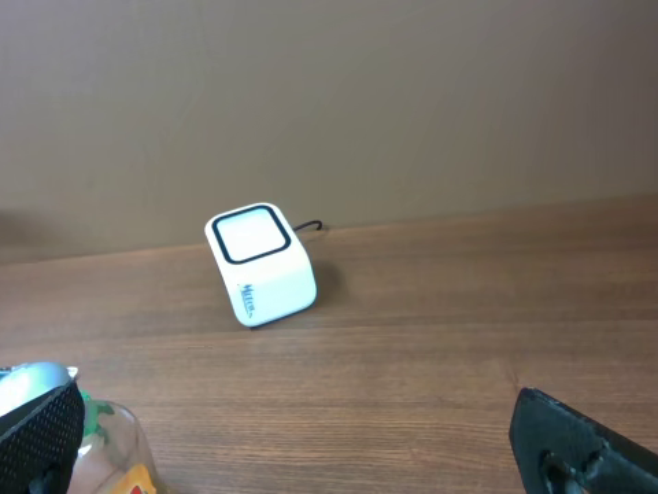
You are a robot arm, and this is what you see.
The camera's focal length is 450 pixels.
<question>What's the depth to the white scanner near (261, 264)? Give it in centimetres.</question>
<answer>44.5cm</answer>
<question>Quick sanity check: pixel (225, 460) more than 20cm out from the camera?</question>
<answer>yes</answer>
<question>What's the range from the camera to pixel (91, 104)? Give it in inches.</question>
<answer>23.3in</answer>
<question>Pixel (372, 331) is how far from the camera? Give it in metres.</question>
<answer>0.418m</answer>
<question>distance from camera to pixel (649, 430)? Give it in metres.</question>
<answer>0.290m</answer>
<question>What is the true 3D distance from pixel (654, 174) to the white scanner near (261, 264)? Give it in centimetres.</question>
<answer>49.5cm</answer>
